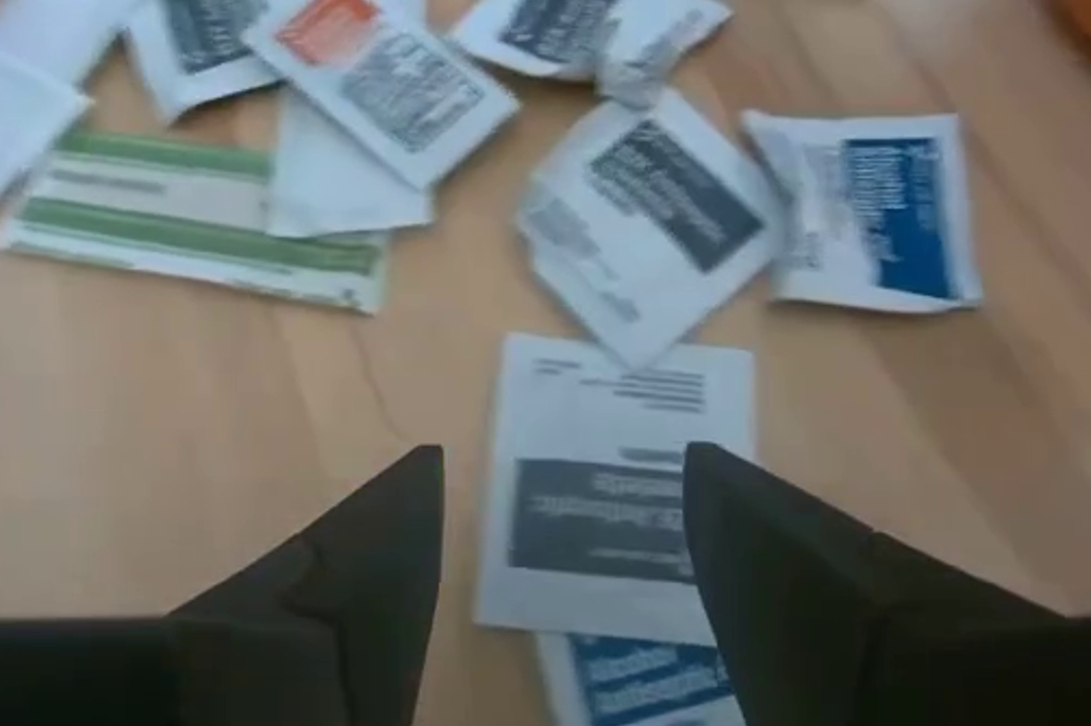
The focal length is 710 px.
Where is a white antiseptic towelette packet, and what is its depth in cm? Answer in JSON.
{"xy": [598, 422], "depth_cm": 13.7}
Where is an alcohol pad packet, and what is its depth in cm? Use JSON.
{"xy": [405, 94], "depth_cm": 15.9}
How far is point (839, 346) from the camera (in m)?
0.142
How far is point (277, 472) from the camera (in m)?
0.135
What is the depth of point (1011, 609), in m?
0.059
